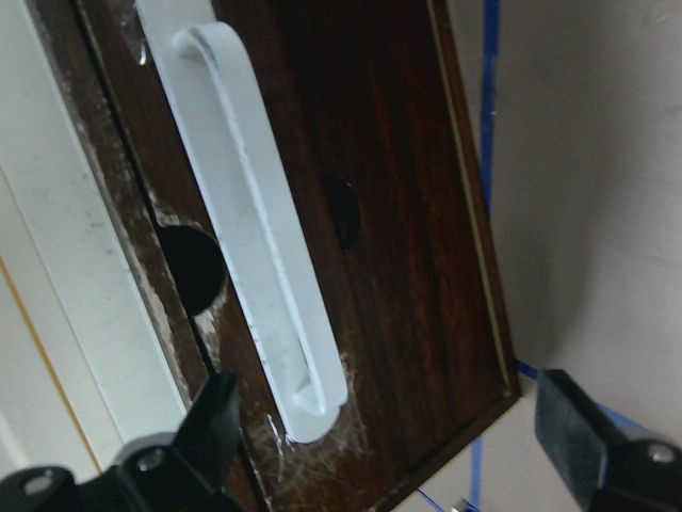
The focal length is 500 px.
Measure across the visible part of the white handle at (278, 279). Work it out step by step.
Physical size ≈ 18.4 cm
Opposite edges: (190, 26), (330, 427)
Size in pixels = √((330 - 190)² + (427 - 26)²) = 425 px
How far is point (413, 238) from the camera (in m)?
0.278
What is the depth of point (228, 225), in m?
0.200
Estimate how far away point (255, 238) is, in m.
0.200
